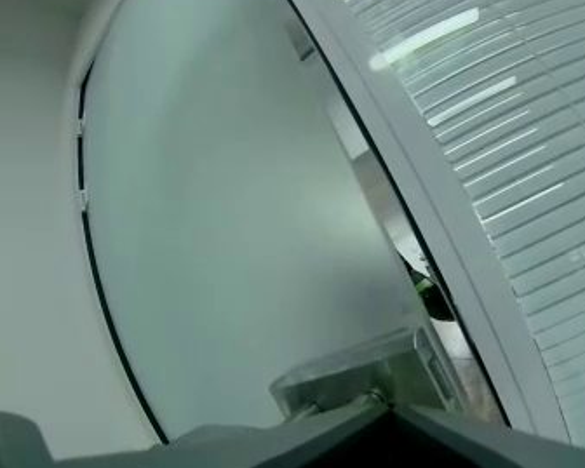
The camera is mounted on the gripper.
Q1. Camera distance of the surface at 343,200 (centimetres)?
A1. roughly 31.1 cm

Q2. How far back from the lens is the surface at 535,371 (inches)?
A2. roughly 6.0 in

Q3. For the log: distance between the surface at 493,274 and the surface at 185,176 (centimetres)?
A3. roughly 49.6 cm

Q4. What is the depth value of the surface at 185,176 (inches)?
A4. roughly 19.3 in

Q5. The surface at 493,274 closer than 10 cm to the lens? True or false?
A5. false

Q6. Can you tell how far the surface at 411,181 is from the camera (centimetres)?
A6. roughly 23.6 cm

